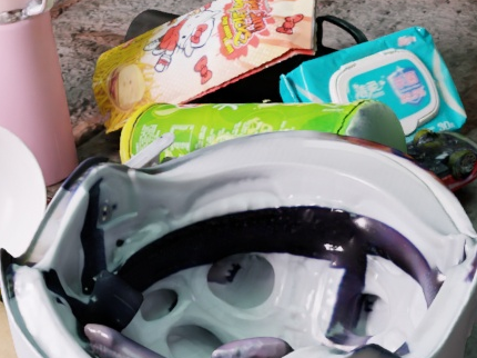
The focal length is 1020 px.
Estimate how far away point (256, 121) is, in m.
0.68
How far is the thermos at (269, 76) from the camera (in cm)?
90.8
